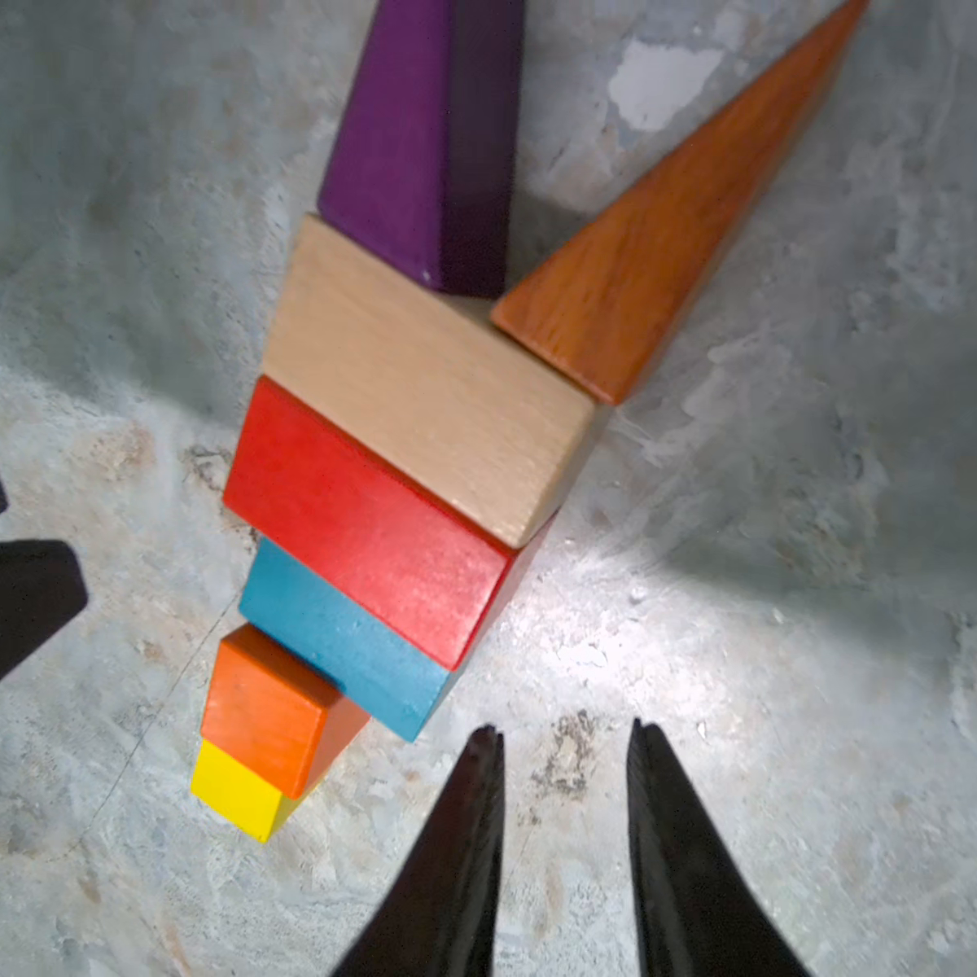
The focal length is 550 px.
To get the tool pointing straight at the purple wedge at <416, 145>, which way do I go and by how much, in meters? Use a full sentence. The lateral and vertical move bringing the gripper in line with the purple wedge at <416, 145> is 0.022 meters to the left and 0.093 meters up.
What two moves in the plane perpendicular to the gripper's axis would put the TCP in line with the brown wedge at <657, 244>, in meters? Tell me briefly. It's 0.014 meters to the right and 0.081 meters up.
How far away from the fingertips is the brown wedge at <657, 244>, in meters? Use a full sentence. The straight-line distance between the gripper tips and the brown wedge at <657, 244> is 0.086 meters.
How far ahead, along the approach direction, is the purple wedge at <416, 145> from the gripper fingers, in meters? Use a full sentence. The remaining forward travel before the fingers are even with the purple wedge at <416, 145> is 0.034 meters.
